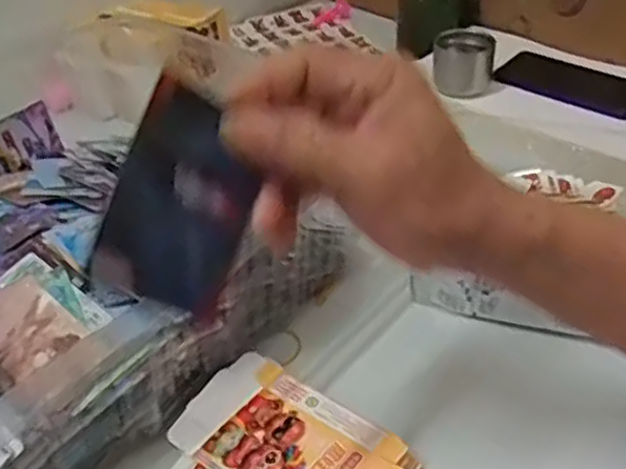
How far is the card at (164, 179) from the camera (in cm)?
26.4
